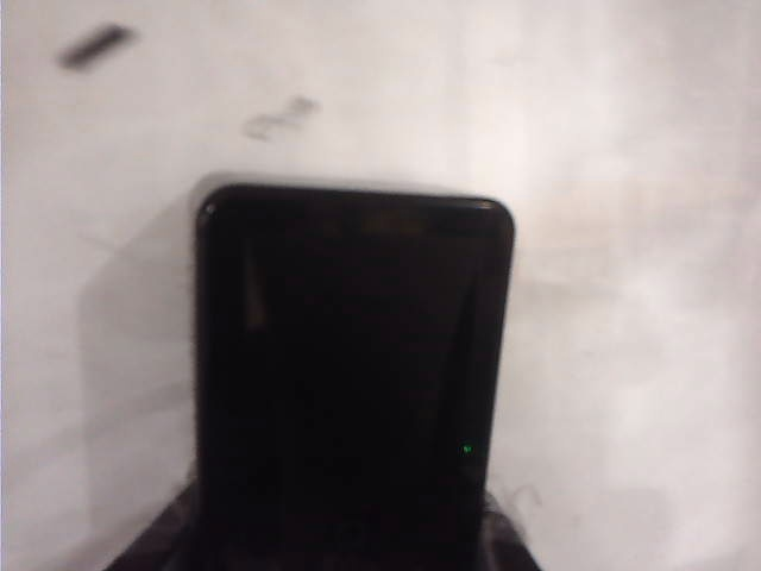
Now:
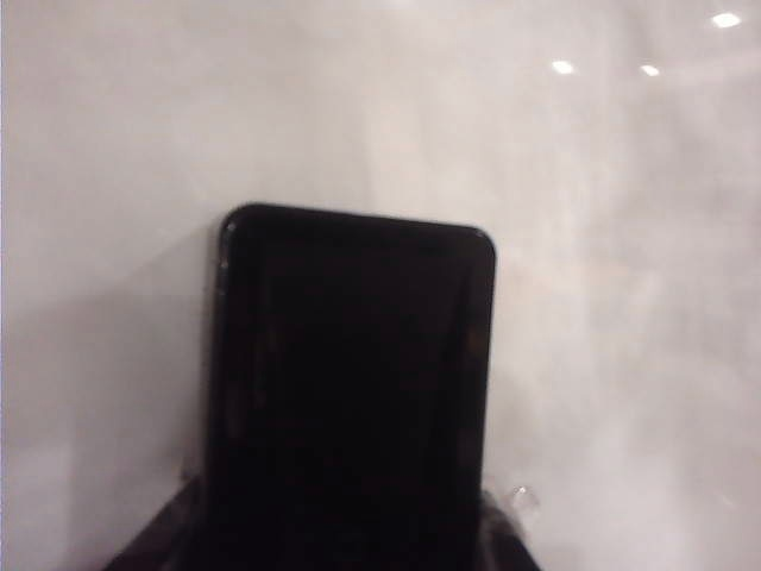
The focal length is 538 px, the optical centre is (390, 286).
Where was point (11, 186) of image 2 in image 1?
out of view
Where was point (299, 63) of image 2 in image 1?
out of view
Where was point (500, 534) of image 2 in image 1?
on the gripper
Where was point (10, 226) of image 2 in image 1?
out of view
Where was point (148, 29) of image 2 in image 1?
out of view
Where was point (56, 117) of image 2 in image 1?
out of view
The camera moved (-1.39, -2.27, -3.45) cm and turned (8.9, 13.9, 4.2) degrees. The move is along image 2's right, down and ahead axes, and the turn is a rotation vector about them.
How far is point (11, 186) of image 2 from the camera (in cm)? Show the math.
Match in image 1: out of view, so can't triangulate
Depth ≈ 8.6 cm
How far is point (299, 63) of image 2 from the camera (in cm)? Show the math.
Match in image 1: out of view, so can't triangulate
Depth ≈ 11.0 cm
